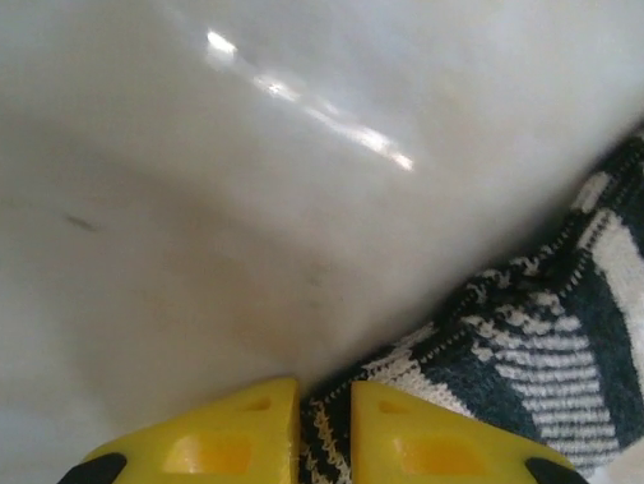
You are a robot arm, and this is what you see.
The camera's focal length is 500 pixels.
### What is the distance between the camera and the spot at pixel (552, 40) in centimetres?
about 8.0cm

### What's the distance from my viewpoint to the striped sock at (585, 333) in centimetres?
about 9.6cm

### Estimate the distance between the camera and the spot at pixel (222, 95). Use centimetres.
about 6.3cm

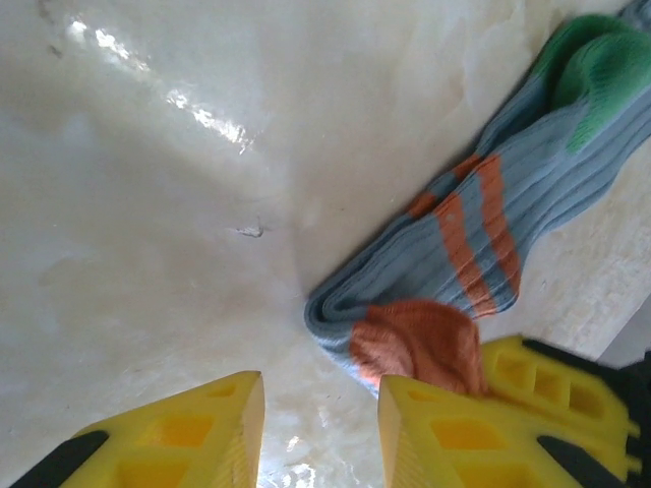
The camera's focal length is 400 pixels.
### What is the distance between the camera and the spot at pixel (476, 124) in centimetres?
about 13.2cm

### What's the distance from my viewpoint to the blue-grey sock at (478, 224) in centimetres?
about 14.6cm

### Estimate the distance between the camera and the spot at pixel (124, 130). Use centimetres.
about 7.2cm

